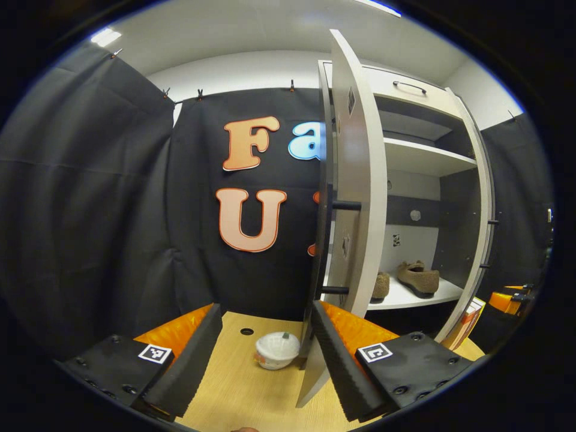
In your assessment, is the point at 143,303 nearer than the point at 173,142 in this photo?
Yes

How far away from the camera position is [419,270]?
0.487m

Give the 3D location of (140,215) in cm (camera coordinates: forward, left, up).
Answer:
(64.2, 62.1, 0.8)

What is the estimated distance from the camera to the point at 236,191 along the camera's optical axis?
0.839 meters

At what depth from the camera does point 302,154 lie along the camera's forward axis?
83.9 cm

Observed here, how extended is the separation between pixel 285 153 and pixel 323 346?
2.836ft

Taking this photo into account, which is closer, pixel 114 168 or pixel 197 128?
pixel 114 168

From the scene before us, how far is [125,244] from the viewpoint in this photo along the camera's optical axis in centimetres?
55.4

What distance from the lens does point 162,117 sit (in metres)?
0.758

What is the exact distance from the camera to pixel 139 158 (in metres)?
0.633

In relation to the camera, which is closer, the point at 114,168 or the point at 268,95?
the point at 114,168

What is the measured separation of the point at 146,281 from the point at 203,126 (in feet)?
3.130

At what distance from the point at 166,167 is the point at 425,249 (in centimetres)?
124.5

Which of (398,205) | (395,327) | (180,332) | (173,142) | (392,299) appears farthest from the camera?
(173,142)

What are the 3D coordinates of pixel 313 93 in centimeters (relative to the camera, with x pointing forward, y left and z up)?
(89.5, -17.2, 79.6)

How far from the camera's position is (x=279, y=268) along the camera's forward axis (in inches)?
33.12

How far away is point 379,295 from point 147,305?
885 millimetres

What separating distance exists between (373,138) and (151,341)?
0.234m

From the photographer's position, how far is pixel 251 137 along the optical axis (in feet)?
2.851

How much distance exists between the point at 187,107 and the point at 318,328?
4.369ft

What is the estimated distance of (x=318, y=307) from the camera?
0.130 metres

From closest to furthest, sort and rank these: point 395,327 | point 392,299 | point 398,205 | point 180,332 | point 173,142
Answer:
point 180,332 < point 392,299 < point 395,327 < point 398,205 < point 173,142

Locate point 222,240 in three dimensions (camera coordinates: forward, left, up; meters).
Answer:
(0.860, 0.305, -0.131)
